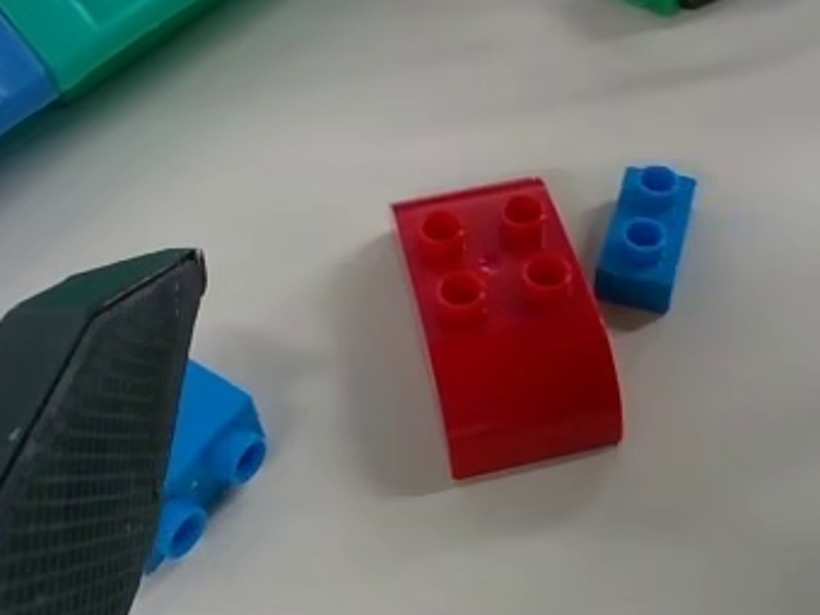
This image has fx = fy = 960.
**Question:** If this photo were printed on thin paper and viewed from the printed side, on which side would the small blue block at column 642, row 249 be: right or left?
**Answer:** right

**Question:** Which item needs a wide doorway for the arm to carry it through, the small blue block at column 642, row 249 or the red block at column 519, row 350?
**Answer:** the red block

